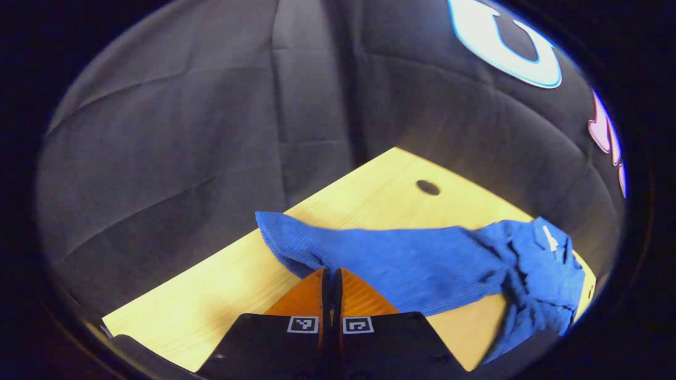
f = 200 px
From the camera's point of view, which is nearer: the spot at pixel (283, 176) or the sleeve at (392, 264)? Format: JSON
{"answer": "sleeve at (392, 264)"}

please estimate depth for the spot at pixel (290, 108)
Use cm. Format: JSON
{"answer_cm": 53.5}

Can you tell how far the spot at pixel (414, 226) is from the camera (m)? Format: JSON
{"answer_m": 0.294}

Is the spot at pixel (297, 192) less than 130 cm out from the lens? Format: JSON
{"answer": true}

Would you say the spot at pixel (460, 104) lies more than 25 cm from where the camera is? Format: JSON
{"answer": true}

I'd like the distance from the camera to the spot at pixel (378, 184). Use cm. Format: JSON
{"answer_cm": 38.7}

